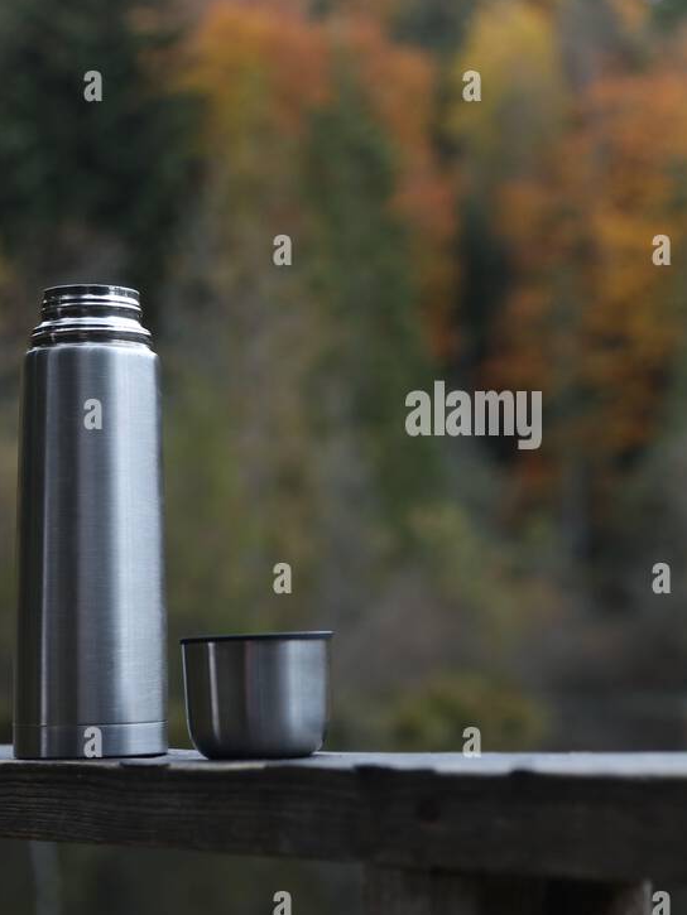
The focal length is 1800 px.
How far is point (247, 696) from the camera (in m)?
1.498
